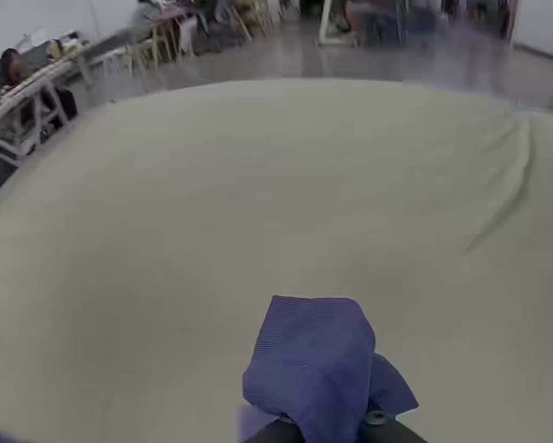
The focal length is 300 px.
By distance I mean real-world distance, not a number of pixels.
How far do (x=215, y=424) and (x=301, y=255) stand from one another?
0.22 metres

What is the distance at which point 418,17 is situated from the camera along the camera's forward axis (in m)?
4.09

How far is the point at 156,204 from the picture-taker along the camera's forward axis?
0.51 m

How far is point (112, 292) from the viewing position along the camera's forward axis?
1.246ft

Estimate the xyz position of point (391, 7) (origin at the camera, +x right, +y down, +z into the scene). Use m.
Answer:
(1.167, -2.540, 2.827)

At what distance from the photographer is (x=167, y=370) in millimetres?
287

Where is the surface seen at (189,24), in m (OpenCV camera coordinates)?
(-1.341, -2.806, 3.739)

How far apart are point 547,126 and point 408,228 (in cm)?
67.0

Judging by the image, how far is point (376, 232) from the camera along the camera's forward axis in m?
0.38

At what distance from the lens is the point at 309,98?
76.3cm

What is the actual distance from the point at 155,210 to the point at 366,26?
3.75m

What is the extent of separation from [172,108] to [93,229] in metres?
0.52

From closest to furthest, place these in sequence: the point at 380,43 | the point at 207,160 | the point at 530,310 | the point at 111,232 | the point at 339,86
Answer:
the point at 530,310, the point at 111,232, the point at 207,160, the point at 339,86, the point at 380,43

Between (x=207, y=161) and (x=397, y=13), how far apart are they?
11.911 ft

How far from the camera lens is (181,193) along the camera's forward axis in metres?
0.51

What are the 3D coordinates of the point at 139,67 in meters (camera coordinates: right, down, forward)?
(-2.292, -2.528, 4.347)

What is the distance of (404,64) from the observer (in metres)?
2.80

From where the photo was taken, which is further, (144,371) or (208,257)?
(208,257)

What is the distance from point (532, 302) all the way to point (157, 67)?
517.1 centimetres

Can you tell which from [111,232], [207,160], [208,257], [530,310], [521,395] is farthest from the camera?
[207,160]

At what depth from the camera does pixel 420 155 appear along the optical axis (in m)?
0.51

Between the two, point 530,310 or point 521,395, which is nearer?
point 521,395

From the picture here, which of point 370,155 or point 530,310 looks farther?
point 370,155
